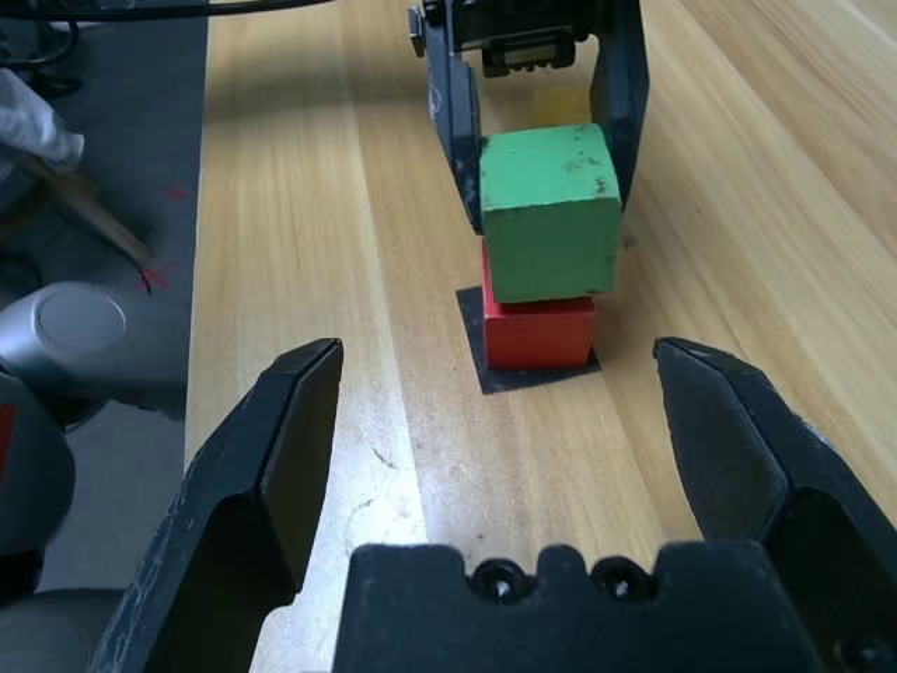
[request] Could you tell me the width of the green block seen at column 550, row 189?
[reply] 0.040 metres
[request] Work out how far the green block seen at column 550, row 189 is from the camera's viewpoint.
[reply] 0.161 metres
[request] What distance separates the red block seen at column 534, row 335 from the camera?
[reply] 0.204 metres
